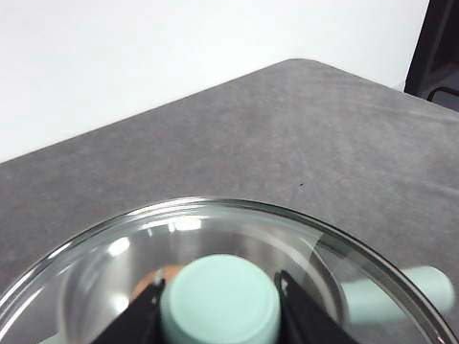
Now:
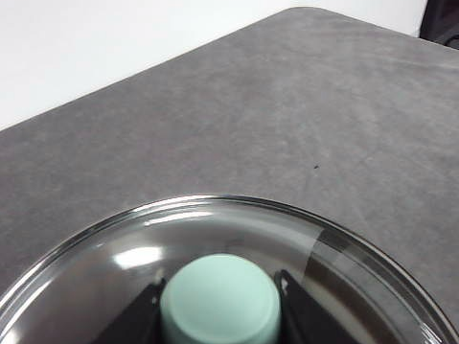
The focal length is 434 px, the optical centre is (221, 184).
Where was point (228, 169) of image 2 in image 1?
[232, 182]
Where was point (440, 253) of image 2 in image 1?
[391, 250]
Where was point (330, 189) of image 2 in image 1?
[311, 201]
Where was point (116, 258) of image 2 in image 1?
moved
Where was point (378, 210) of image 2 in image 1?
[347, 218]
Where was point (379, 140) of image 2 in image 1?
[353, 167]
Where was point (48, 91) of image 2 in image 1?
[90, 115]
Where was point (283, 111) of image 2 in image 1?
[278, 141]
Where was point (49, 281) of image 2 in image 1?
moved
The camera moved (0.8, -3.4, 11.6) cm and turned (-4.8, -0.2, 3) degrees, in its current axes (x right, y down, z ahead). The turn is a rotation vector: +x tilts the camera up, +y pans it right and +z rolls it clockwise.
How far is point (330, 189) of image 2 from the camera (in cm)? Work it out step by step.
Same point in image 1: (311, 201)
Lens distortion: small
Without the rotation = (311, 201) rotated by (4.8, 0.2, -3) degrees = (312, 160)
Disparity in y = 160 - 189 = -29 px
Pixels from centre = 160 - 184 = -24 px
Depth = (focal length * move down - pixels from centre * move ahead) / disparity = (434 * (-3.4) - (-24) * 11.6) / (-29) = (-1475.6 - (-278.4)) / (-29) = -1197.2 / (-29) = 41.3 cm
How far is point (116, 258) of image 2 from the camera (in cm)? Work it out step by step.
Same point in image 1: it moved, so can't triangulate
Depth by eye ≈ 17.8 cm
